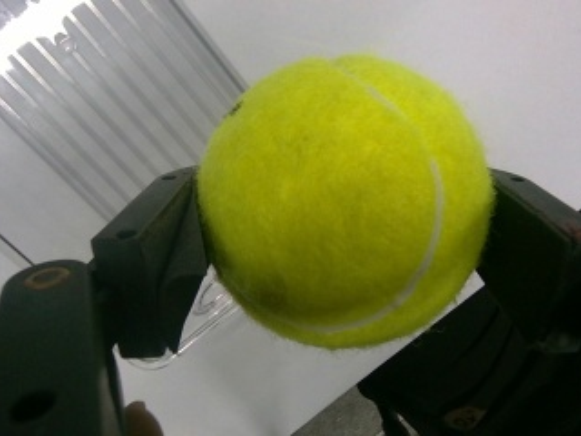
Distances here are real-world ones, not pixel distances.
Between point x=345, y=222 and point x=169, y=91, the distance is 16.9 cm.
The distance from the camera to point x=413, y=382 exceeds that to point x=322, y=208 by 27.9 cm.
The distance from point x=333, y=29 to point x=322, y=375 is 20.5 cm.
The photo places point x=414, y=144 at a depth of 6.1 cm.
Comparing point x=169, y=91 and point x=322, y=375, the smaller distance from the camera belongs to point x=169, y=91.
